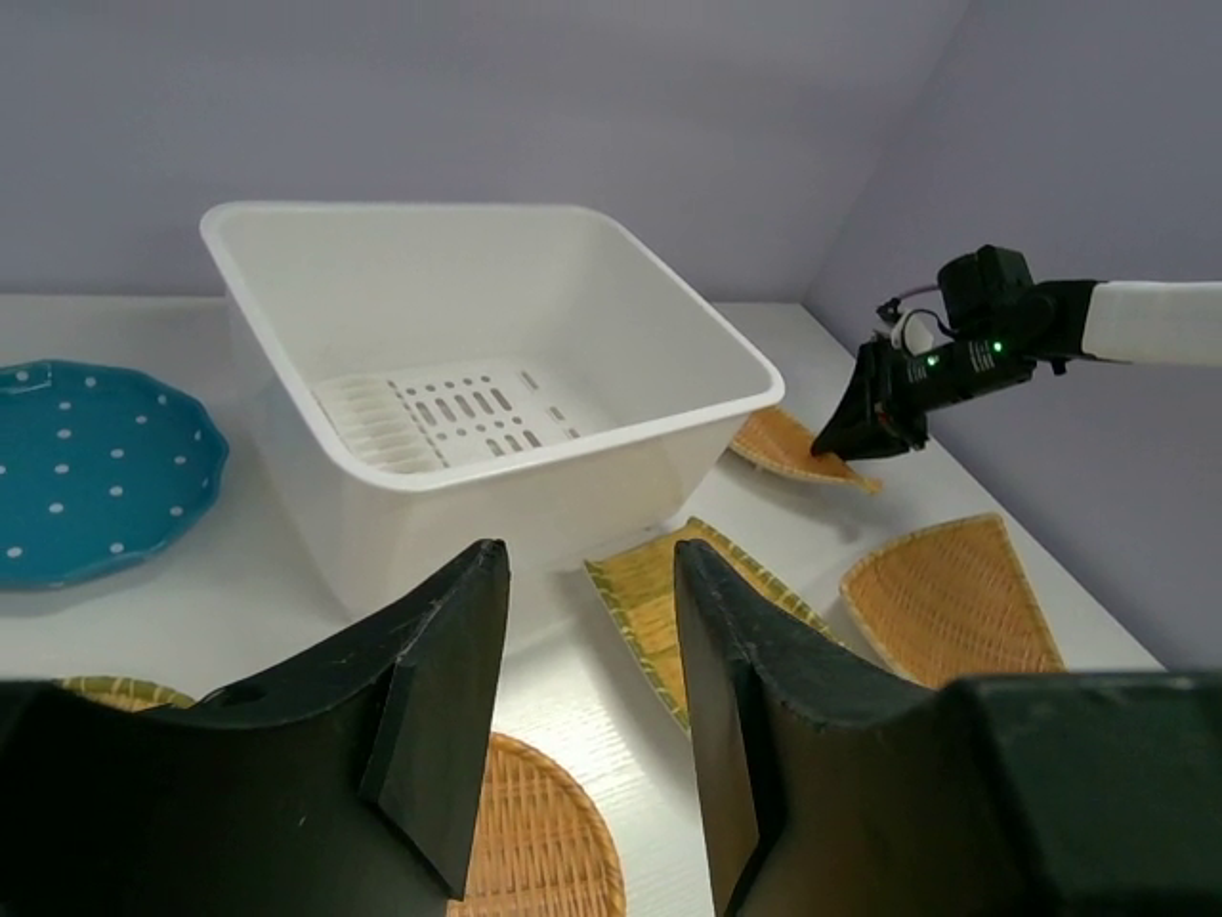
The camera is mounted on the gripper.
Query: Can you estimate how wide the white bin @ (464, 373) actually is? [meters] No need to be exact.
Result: 0.35 m
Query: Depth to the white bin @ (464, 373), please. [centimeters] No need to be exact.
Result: 67 cm
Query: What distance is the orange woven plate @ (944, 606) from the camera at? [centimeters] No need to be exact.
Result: 68 cm
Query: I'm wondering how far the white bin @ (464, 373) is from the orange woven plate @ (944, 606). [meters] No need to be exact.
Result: 0.48 m
